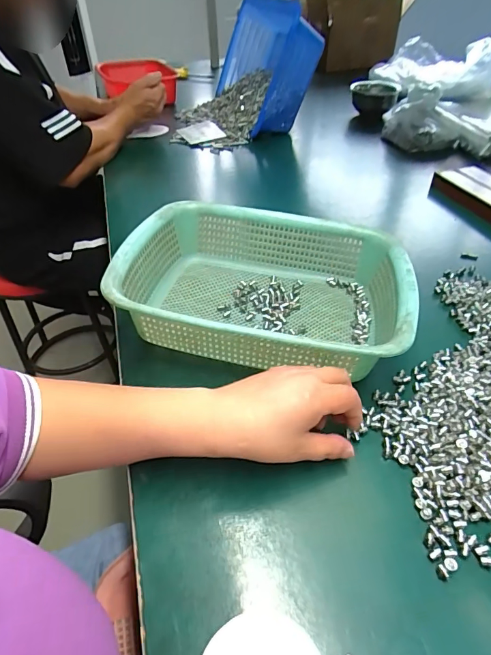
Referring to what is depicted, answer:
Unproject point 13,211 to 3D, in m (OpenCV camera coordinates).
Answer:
(-0.495, -0.248, 0.865)

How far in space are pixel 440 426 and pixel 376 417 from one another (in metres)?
0.05

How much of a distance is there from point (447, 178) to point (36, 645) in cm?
84.3

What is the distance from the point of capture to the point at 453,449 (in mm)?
340

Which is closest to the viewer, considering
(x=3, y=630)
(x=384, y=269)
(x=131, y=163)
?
(x=3, y=630)

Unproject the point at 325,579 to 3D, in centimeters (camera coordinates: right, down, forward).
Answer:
(5.5, 17.2, 27.7)

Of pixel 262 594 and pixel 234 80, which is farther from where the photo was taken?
pixel 234 80

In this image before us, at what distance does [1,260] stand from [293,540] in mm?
949

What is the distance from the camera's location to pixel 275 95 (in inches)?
37.38

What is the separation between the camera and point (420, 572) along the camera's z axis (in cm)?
28.1

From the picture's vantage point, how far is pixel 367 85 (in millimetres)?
1093

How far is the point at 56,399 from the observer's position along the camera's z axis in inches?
12.38

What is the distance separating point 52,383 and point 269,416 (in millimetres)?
179

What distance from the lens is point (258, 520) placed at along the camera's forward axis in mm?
303

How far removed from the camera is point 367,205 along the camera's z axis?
1.09 m

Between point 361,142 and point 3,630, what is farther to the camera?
point 361,142

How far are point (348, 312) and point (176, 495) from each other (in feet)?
0.92

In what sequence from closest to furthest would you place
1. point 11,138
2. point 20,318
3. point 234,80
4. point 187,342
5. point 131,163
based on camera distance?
point 187,342
point 11,138
point 131,163
point 234,80
point 20,318

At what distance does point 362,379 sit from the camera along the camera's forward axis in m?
0.40

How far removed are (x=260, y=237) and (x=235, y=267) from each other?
51mm

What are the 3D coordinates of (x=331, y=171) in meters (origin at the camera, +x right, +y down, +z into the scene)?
(0.248, -0.448, 1.166)

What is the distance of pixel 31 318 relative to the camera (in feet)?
4.57

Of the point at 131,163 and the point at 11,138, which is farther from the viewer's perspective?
the point at 131,163
